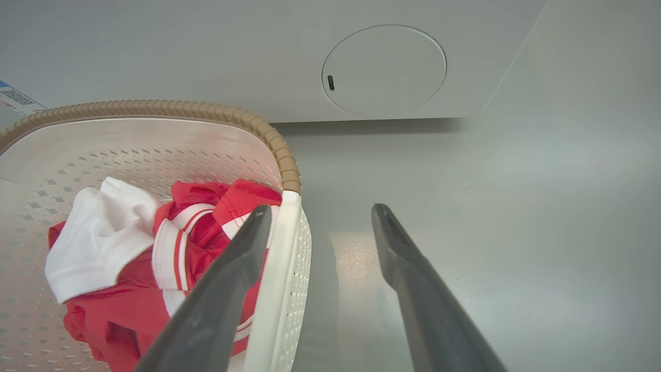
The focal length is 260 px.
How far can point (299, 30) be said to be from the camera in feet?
0.619

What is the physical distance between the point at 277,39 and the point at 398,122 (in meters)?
0.180

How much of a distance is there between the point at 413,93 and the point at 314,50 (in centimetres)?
9.9

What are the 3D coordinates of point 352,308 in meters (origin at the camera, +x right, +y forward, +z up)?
(0.022, 0.260, -0.104)

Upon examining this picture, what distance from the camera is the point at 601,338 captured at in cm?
21.3

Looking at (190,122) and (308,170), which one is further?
(308,170)

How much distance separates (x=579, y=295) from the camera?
0.750 feet

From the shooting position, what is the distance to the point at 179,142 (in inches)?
9.08

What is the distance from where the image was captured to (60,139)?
0.223 meters

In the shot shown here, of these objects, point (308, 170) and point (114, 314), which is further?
point (308, 170)

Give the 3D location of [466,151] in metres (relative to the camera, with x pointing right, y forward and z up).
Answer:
(0.157, 0.296, 0.064)

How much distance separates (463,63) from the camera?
20.3 cm

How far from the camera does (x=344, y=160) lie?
1.047 feet

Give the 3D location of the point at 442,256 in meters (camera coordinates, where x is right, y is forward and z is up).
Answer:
(0.115, 0.263, -0.052)

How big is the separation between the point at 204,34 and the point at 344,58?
111 millimetres

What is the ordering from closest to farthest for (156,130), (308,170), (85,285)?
(85,285), (156,130), (308,170)

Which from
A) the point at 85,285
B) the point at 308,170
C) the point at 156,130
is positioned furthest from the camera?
the point at 308,170

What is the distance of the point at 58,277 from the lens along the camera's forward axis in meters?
0.172

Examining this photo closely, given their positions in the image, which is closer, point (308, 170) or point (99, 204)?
point (99, 204)

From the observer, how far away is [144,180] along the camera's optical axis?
0.266m

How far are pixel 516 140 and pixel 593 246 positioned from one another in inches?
5.22

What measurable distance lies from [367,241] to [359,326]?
0.086m
